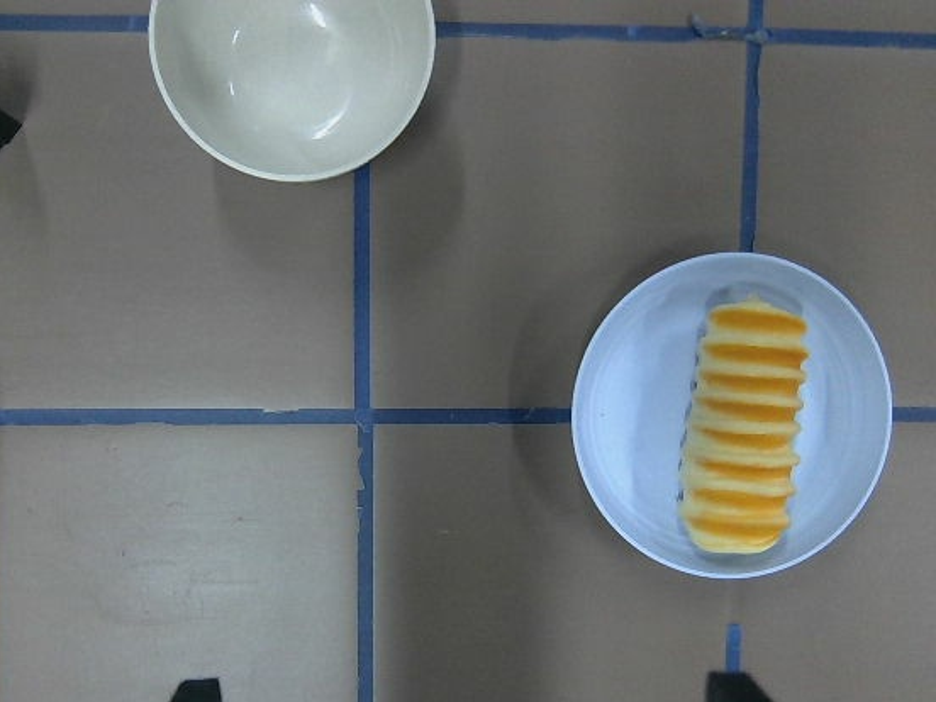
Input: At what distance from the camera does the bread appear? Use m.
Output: 0.461
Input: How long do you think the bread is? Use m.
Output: 0.154
